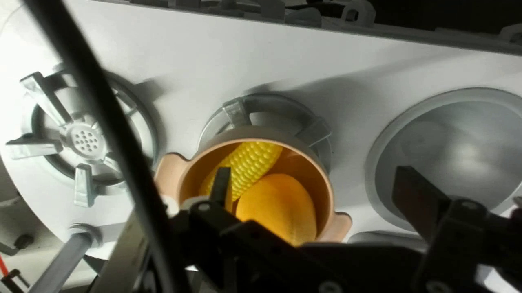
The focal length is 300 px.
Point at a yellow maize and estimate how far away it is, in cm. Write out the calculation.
Position in the image: (257, 162)
Opposite edges: (227, 156), (253, 184)
Size in the image = √((253 - 227)² + (184 - 156)²) = 38 px
Actual size ≈ 3.0 cm
Depth = focal length × actual size / size in the image = 300 × 3.0 / 38 = 23.7 cm
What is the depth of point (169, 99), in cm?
27.4
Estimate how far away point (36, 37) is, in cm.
25.4
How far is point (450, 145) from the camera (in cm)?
31.3
